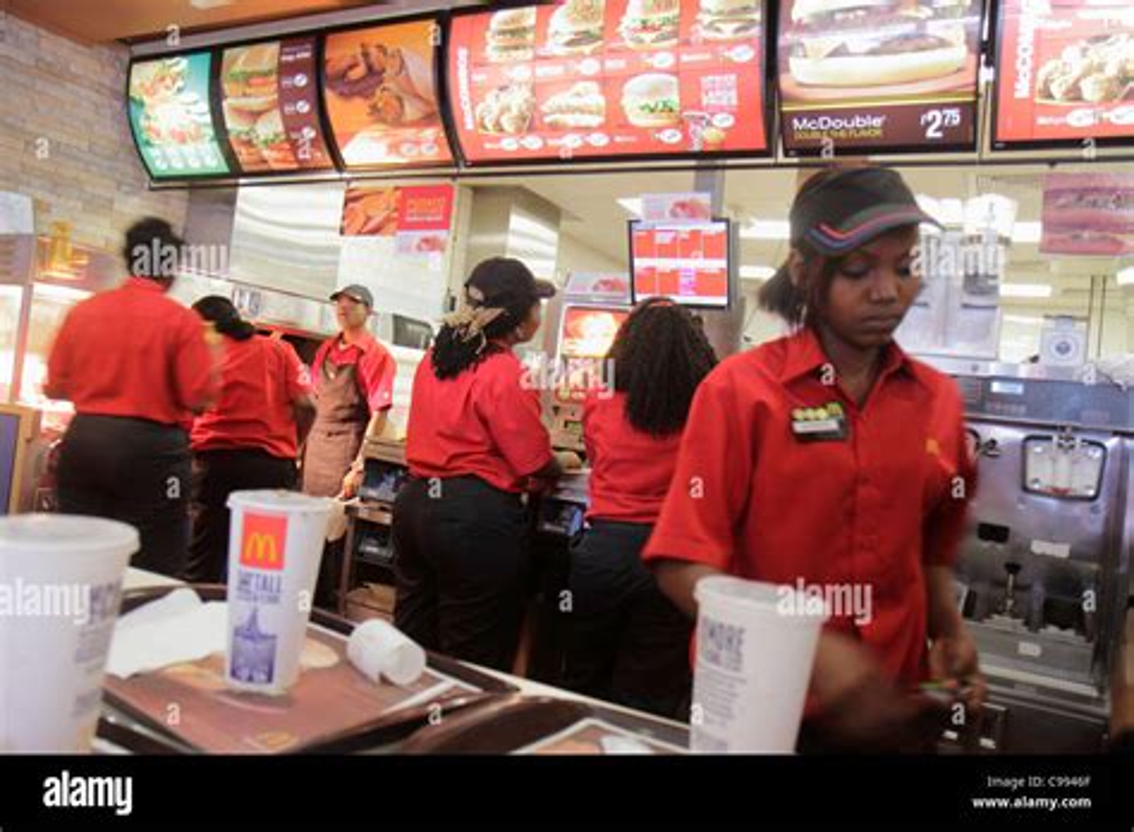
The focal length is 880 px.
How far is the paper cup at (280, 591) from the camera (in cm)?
100.0
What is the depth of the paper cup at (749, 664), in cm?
80.4
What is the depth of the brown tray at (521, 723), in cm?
97.9
